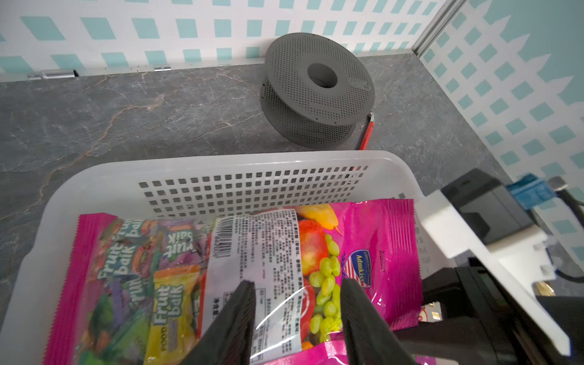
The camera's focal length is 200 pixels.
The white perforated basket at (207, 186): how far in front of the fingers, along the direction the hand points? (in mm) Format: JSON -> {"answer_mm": 124}
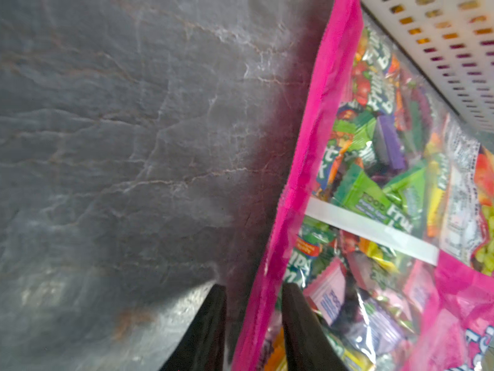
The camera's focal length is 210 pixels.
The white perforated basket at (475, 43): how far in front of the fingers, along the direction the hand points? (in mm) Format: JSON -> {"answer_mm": 65}
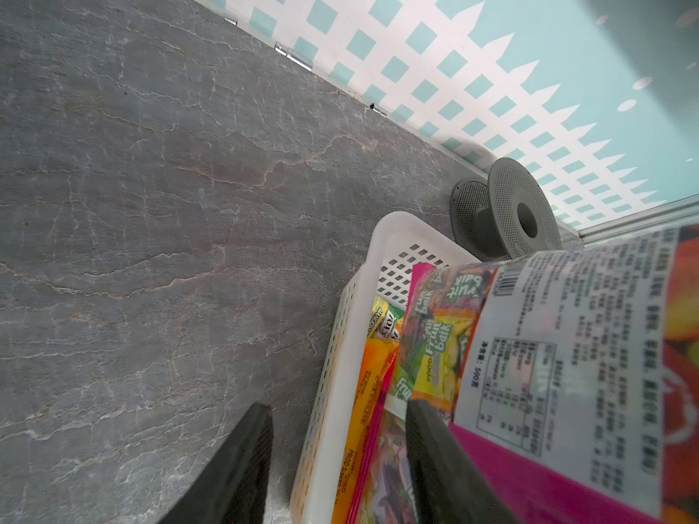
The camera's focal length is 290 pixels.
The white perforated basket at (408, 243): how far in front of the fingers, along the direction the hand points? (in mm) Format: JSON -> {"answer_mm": 167}
